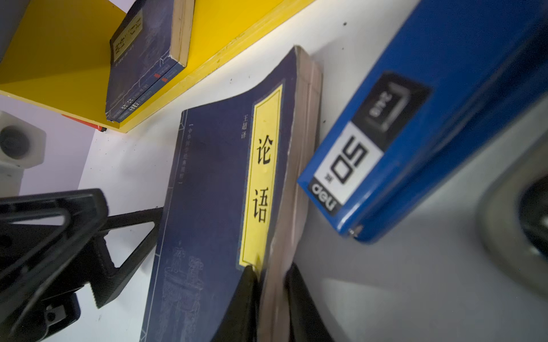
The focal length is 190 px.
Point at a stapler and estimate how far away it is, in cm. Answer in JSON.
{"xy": [429, 118], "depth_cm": 4.6}
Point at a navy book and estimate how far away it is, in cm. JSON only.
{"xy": [213, 183], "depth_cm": 13.1}
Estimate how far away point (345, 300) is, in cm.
7.5
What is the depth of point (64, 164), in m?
0.455
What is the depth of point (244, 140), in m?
0.121
